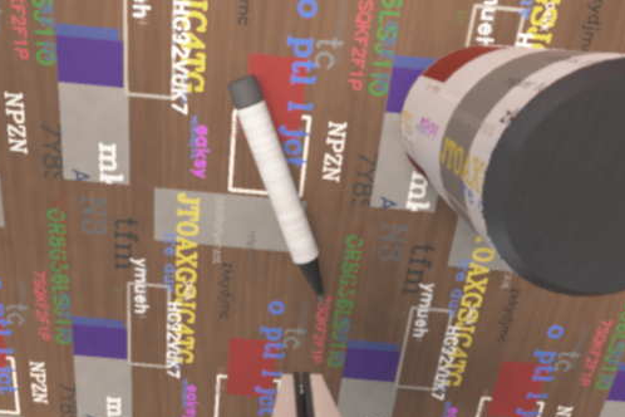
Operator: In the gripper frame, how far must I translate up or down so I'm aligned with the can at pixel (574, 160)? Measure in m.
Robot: up by 0.061
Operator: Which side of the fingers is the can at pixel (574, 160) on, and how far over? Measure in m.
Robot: right by 0.077
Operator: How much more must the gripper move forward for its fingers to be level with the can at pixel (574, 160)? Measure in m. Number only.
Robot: 0.019
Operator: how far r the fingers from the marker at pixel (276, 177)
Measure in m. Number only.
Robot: 0.120
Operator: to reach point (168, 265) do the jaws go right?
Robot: No
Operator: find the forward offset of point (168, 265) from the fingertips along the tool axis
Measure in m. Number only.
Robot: 0.134
